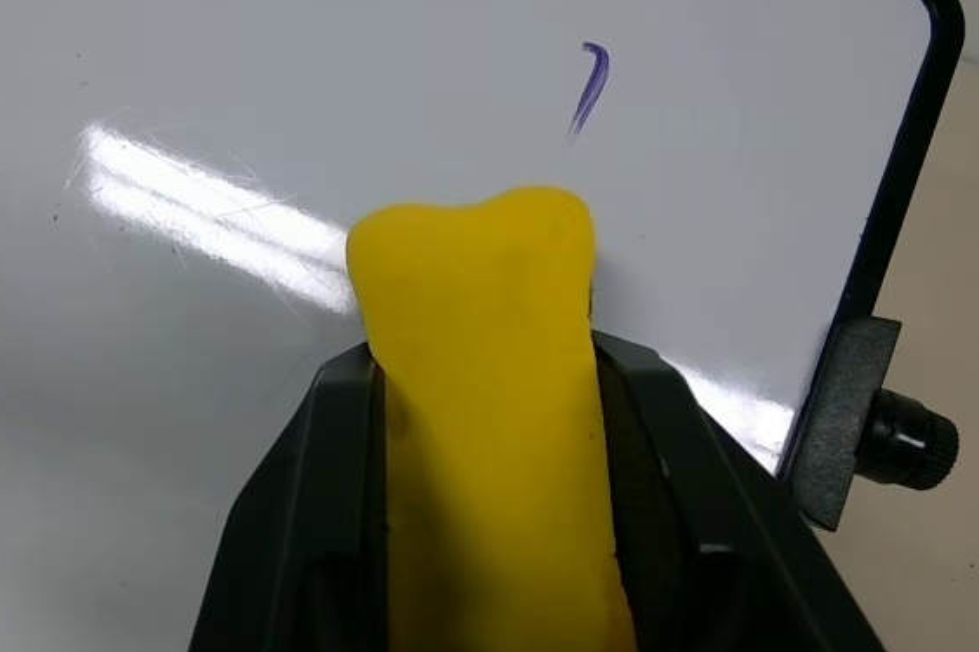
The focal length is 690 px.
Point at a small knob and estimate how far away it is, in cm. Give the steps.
Pixel: (906, 444)
Opposite edges: (897, 482), (922, 406)
Apparent size = sqrt((922 - 897)**2 + (482 - 406)**2) = 80 px
Physical size ~ 1.1 cm
Depth = focal length * physical size / apparent size = 690 * 1.1 / 80 = 9.5 cm
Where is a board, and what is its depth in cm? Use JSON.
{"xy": [146, 93], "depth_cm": 12.8}
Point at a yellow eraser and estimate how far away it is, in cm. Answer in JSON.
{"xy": [505, 592], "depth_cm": 7.9}
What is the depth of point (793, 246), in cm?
11.1
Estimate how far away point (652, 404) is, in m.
0.077
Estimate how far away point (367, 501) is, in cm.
6.7
